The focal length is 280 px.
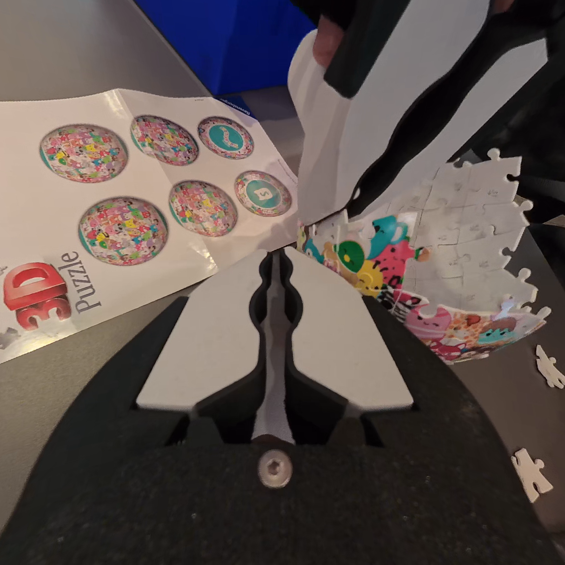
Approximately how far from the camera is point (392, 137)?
92mm

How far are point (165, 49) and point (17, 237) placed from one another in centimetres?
20.7

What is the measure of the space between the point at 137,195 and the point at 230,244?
0.064 metres

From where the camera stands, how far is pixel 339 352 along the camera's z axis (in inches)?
2.99

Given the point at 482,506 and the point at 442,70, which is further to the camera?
the point at 442,70

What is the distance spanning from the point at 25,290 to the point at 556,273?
54.0 cm

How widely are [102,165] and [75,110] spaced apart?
0.151 feet

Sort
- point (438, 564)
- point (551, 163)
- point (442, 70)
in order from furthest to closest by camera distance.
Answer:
point (551, 163) → point (442, 70) → point (438, 564)

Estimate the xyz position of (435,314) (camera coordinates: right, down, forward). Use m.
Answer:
(0.057, 0.012, 0.107)

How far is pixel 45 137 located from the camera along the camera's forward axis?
0.163 meters

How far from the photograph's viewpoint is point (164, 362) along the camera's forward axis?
73 millimetres

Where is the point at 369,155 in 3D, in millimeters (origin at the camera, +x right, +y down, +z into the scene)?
(30, -43, 95)

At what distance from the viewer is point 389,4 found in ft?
0.203

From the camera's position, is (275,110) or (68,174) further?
(275,110)

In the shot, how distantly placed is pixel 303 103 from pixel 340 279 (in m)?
0.069

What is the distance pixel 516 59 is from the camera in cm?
8.5

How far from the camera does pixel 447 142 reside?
102 mm

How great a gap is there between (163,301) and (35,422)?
7.0cm

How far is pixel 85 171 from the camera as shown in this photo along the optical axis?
0.165m

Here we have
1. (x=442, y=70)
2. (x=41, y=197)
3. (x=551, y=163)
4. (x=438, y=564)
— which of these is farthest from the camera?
(x=551, y=163)

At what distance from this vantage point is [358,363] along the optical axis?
7.3 cm

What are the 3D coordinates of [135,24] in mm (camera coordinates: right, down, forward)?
(-126, -222, 233)
